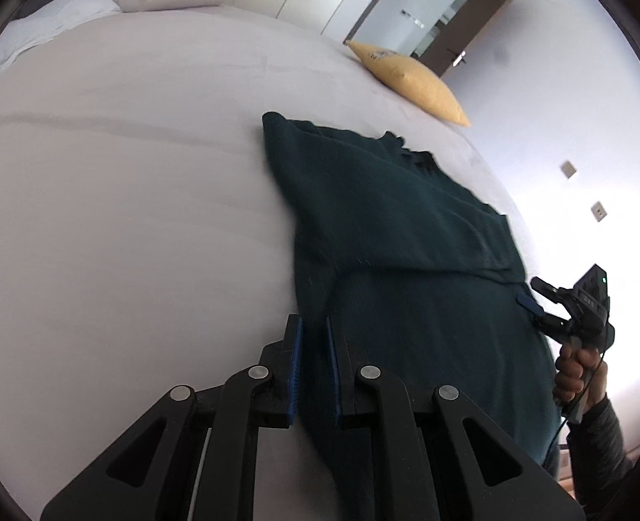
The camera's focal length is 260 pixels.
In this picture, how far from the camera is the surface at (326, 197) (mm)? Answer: 208 millimeters
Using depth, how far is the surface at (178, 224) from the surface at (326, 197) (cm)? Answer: 11.9 centimeters
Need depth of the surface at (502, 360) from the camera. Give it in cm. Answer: 21.8 centimeters
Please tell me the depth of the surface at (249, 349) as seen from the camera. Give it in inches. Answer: 5.4 inches
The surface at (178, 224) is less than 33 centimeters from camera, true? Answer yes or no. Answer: yes
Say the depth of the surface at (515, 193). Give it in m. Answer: 1.454 meters
